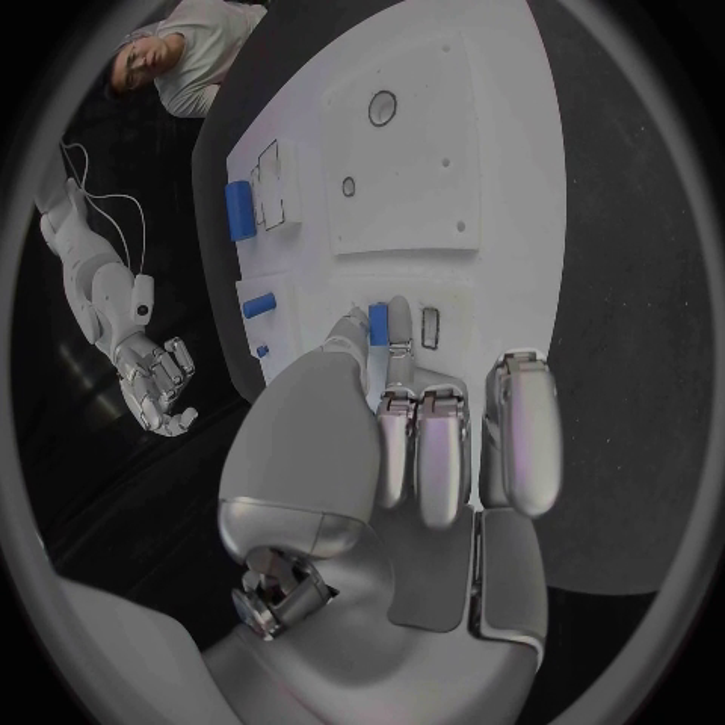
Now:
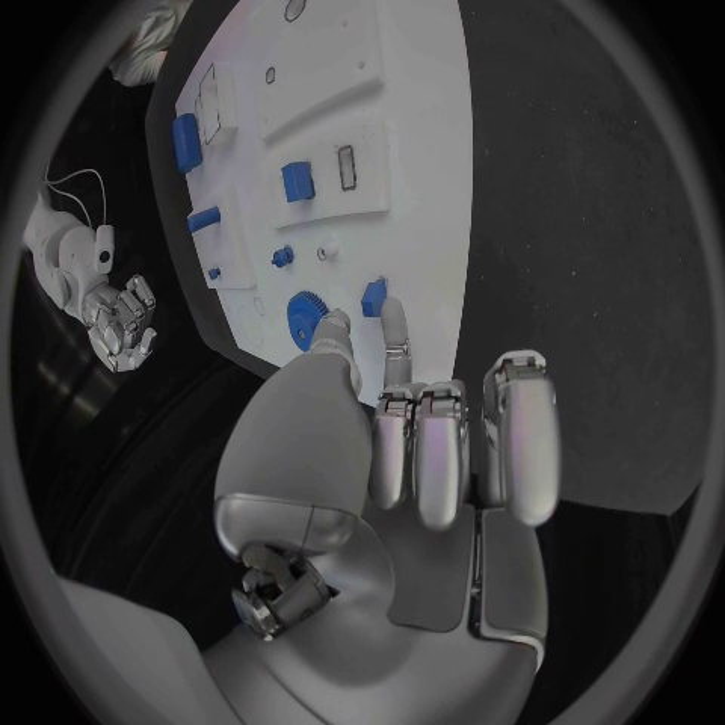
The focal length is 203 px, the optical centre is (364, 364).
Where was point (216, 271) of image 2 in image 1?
[265, 348]
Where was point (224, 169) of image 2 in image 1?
[281, 256]
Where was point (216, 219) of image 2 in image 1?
[271, 306]
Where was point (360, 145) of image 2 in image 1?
[444, 306]
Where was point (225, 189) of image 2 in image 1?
[284, 280]
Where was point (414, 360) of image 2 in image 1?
hidden
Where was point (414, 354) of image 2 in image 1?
hidden
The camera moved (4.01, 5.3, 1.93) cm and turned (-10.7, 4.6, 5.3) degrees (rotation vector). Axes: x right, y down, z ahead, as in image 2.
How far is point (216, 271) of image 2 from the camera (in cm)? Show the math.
Match in image 1: (265, 348)
Lens distortion: too large to triangulate
Estimated depth: about 21.9 cm
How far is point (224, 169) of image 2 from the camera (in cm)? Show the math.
Match in image 1: (281, 256)
Lens distortion: too large to triangulate
Estimated depth: about 15.5 cm
